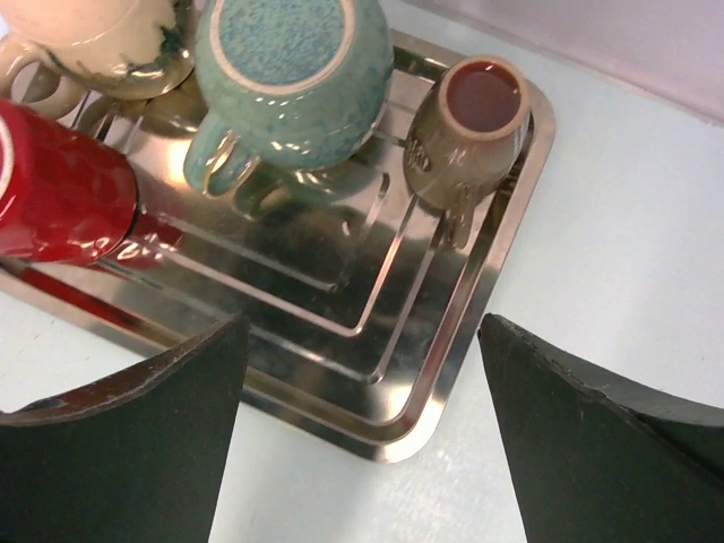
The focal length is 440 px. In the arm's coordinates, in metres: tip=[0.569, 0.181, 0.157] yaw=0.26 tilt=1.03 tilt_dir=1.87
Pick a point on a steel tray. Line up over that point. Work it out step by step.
Steel tray: at (407, 427)
Spot straight below the gripper: (379, 329)
Offset right in the image ≈ 0.017 m
Offset up in the image ≈ -0.059 m
Image right, in the arm's axes = (cos(yaw), sin(yaw)) = (cos(0.26), sin(0.26)) = (0.966, 0.257)
Image up, in the arm's axes = (-sin(yaw), cos(yaw)) = (-0.257, 0.966)
Move = offset right · image right + offset up · image up = 0.017 · (0.966, 0.257) + (-0.059) · (-0.257, 0.966) = (0.032, -0.053) m
Target = tip + move = (0.569, 0.181) + (0.032, -0.053) = (0.601, 0.128) m
Length of the move = √(0.032² + (-0.053)²) = 0.062 m
Already lined up (within 0.02 m)? 0.062 ≥ 0.02, so no
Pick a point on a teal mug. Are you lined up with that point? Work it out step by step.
Teal mug: at (287, 67)
Spot straight below the gripper: (379, 329)
Offset right in the image ≈ -0.039 m
Offset up in the image ≈ 0.124 m
Image right, in the arm's axes = (cos(yaw), sin(yaw)) = (cos(0.26), sin(0.26)) = (0.966, 0.257)
Image up, in the arm's axes = (-sin(yaw), cos(yaw)) = (-0.257, 0.966)
Move = offset right · image right + offset up · image up = -0.039 · (0.966, 0.257) + 0.124 · (-0.257, 0.966) = (-0.070, 0.110) m
Target = tip + move = (0.569, 0.181) + (-0.070, 0.110) = (0.499, 0.291) m
Length of the move = √((-0.070)² + 0.110²) = 0.130 m
Lined up (within 0.02 m)? 0.130 ≥ 0.02, so no
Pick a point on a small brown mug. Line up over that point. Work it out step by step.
Small brown mug: at (466, 126)
Spot straight below the gripper: (379, 329)
Offset right in the image ≈ 0.044 m
Offset up in the image ≈ 0.091 m
Image right, in the arm's axes = (cos(yaw), sin(yaw)) = (cos(0.26), sin(0.26)) = (0.966, 0.257)
Image up, in the arm's axes = (-sin(yaw), cos(yaw)) = (-0.257, 0.966)
Move = offset right · image right + offset up · image up = 0.044 · (0.966, 0.257) + 0.091 · (-0.257, 0.966) = (0.019, 0.099) m
Target = tip + move = (0.569, 0.181) + (0.019, 0.099) = (0.588, 0.280) m
Length of the move = √(0.019² + 0.099²) = 0.101 m
Already lined up (within 0.02 m)? 0.101 ≥ 0.02, so no
